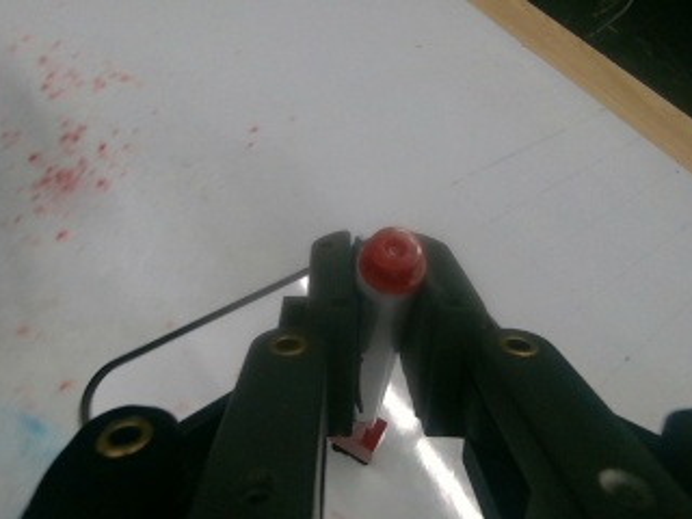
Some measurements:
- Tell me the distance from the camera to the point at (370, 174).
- Roughly 25 cm.
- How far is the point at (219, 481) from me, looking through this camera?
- Its depth is about 5 cm.
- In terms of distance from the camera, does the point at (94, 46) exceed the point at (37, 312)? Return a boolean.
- true
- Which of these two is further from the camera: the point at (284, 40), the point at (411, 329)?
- The point at (284, 40) lies farther out.
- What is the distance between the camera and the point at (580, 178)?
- Around 28 cm.
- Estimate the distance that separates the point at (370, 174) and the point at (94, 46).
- I get 18 cm.
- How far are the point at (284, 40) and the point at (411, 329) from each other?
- The distance is about 27 cm.
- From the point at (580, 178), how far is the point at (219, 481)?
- ~29 cm
